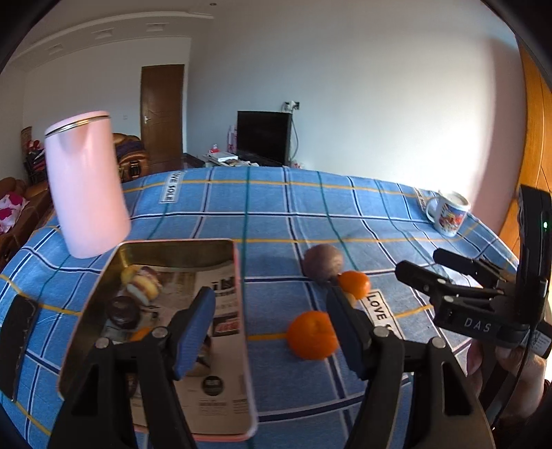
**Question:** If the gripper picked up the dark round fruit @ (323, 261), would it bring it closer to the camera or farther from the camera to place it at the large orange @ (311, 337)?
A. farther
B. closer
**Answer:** B.

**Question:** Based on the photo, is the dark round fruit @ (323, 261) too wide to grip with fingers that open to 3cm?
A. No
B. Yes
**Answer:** B.

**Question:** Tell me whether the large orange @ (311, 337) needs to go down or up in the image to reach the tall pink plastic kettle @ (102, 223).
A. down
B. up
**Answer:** B.

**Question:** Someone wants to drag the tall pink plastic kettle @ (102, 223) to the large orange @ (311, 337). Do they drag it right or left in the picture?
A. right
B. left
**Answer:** A.

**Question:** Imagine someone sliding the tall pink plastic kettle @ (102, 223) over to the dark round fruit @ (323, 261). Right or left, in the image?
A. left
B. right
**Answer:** B.

